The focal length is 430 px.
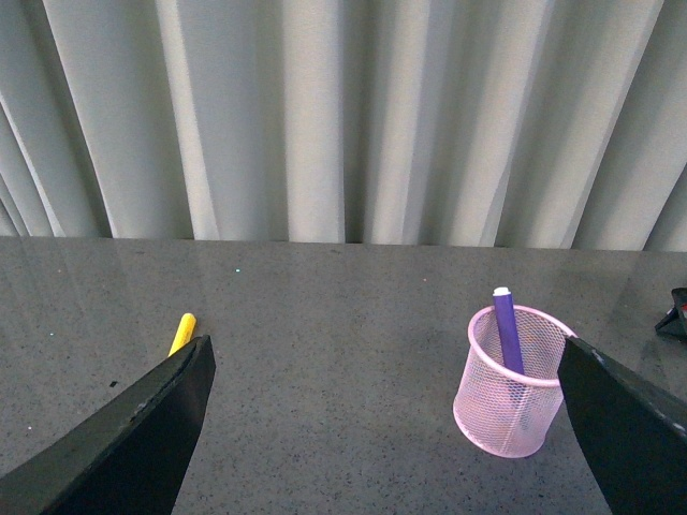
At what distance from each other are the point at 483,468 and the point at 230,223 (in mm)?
465

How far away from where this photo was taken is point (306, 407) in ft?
1.292

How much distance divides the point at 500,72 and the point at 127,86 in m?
0.473

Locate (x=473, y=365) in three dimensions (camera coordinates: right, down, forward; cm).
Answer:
(10.4, 8.1, 34.1)

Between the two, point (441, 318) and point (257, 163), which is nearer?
point (441, 318)

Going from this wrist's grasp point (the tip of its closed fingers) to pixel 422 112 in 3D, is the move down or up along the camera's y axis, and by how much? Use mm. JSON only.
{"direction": "up", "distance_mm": 219}

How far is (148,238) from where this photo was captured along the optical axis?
654 mm

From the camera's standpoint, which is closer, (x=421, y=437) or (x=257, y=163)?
(x=421, y=437)

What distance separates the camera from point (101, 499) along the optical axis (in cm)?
6.2

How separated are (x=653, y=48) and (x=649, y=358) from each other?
0.389m

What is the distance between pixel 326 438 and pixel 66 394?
0.247 metres

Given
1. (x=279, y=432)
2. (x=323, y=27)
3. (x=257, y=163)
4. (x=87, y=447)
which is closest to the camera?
(x=87, y=447)

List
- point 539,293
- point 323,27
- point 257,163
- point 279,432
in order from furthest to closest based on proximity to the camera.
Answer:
1. point 257,163
2. point 539,293
3. point 323,27
4. point 279,432

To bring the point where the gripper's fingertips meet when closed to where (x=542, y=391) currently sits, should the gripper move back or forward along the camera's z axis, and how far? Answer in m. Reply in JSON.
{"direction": "forward", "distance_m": 0.208}

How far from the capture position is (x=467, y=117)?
0.594 m

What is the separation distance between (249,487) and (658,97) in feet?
2.201

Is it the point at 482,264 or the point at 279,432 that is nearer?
the point at 279,432

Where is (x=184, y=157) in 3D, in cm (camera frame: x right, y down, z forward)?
(-21.8, -14.6, 58.6)

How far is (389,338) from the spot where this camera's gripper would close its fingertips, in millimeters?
384

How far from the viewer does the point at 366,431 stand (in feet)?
1.223

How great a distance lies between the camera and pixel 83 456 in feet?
0.206

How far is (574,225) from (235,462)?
0.590 meters

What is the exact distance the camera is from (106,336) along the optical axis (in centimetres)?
46.3

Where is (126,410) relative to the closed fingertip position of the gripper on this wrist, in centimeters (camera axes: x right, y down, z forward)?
(-4.6, 0.4, -2.9)

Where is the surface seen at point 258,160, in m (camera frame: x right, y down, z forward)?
(-0.122, -0.148, 0.613)

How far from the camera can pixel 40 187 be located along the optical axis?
584 millimetres

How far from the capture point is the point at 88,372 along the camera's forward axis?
418 millimetres
